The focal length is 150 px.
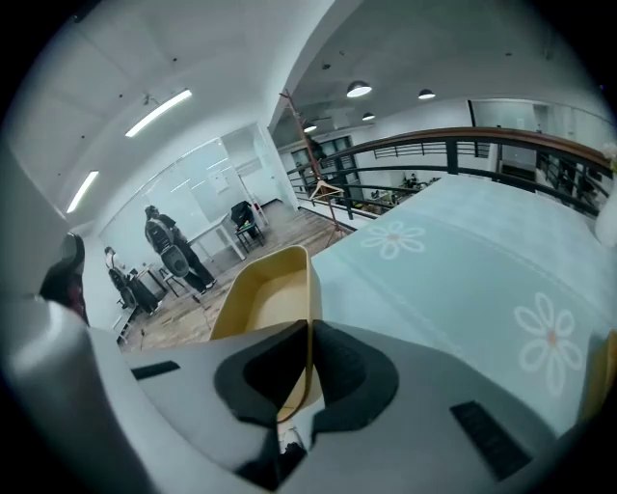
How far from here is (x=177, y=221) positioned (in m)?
2.690

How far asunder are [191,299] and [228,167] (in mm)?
2771

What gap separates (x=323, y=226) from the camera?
2.333 m

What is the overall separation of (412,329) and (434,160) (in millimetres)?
7174

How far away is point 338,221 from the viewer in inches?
83.57

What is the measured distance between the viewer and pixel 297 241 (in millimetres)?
2203

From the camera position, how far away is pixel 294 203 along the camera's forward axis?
11.904ft

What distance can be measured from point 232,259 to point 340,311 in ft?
9.275

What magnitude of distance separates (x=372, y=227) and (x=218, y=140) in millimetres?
3785

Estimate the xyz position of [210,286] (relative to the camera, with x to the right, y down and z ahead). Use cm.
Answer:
(-157.1, 57.9, 201.3)

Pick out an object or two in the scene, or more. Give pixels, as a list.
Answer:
- container (266,299)

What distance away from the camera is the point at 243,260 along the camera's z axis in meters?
2.377

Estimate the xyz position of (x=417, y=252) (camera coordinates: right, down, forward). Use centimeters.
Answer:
(22.5, 0.6, 26.6)

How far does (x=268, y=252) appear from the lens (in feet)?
7.445

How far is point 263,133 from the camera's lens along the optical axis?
271.4 cm

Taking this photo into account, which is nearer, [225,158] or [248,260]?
[248,260]

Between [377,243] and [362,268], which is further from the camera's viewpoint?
[377,243]

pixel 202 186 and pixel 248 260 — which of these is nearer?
pixel 248 260
